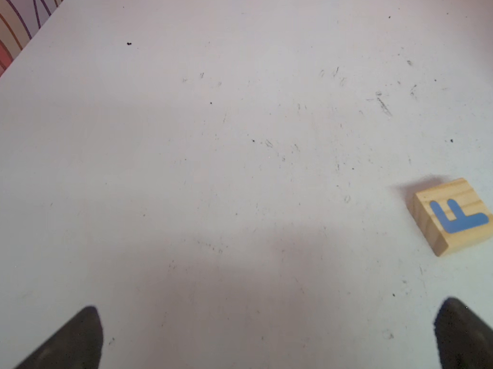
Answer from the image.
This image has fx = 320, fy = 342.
**Question:** How far must the arm move sideways so the gripper is aligned with the block at column 456, row 221 in centimetres? Number only. Positive means right.
**Answer:** 9.8

**Question:** Estimate how far from the lens the block at column 456, row 221 is. [centimetres] Number only.
**Answer:** 15.7

